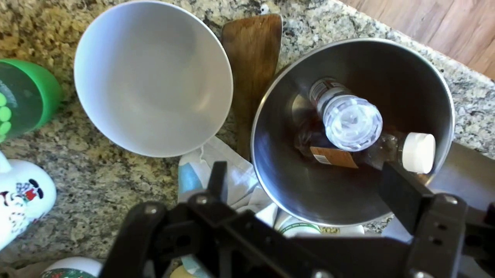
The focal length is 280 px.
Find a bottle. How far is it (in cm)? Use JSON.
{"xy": [349, 115], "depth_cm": 26.7}
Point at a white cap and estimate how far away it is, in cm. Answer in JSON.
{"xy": [420, 146], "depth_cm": 27.2}
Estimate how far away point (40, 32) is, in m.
0.350
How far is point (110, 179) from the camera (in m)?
0.423
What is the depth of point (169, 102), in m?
0.377
